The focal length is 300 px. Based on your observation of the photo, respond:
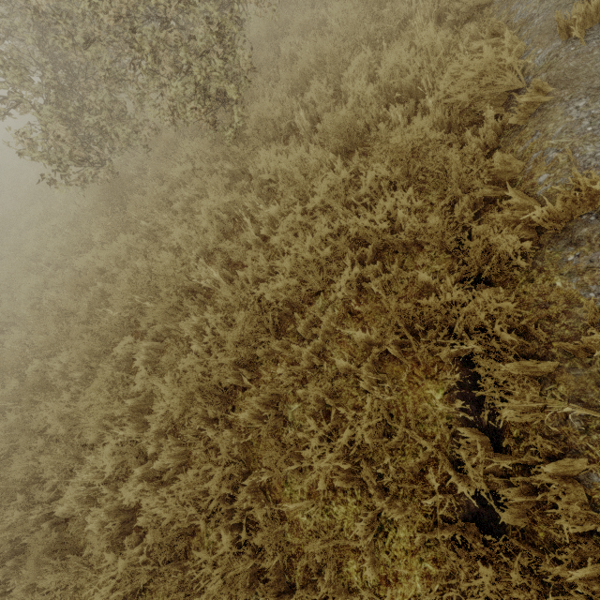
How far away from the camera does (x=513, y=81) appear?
310cm

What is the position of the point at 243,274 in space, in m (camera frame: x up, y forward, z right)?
(0.34, 3.94, -0.74)

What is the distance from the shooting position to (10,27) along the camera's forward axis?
17.8 ft

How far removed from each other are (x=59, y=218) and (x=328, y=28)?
7.73 metres

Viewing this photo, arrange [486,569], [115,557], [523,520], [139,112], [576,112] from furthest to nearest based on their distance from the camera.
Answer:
[139,112] > [115,557] > [576,112] > [523,520] > [486,569]

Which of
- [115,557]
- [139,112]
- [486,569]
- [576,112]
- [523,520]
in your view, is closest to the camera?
[486,569]

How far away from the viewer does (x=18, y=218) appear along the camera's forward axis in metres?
9.91

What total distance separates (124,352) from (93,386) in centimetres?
61

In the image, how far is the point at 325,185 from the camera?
11.0ft

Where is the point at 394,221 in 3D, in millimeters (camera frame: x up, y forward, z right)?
(922, 3533, 1110)

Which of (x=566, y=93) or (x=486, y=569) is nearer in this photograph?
(x=486, y=569)

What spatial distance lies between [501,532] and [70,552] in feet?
16.2

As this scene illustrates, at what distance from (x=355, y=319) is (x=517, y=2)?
13.6ft

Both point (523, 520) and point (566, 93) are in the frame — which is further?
point (566, 93)

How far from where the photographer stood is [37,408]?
460 centimetres

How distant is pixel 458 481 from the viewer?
2.22m

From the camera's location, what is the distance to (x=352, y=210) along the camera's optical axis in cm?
386

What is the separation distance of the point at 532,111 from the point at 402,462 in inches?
138

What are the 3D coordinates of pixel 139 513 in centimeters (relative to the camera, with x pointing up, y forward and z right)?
(-246, 346, -185)

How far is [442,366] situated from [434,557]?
142cm

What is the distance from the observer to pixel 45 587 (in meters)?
3.48

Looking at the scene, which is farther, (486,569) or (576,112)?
(576,112)

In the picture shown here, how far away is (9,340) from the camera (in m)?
6.26
